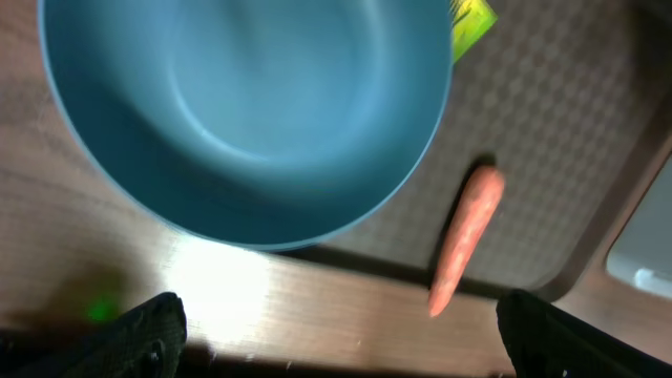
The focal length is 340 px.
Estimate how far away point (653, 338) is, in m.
0.446
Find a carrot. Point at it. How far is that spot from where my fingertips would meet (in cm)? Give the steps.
Where the fingertips would meet: at (335, 310), depth ≈ 9.5 cm
Carrot: at (484, 189), depth ≈ 26.6 cm
Forward = object depth - fingertip depth = 26.6 - 9.5 = 17.1 cm
Right of the fingertips ≈ 11.5 cm
Down from the fingertips ≈ -3.4 cm
Straight-line distance = √(forward² + right² + down²) = √(17.1² + 11.5² + (-3.4)²) = 20.9 cm
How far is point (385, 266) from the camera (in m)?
0.294
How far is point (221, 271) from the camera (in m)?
0.263
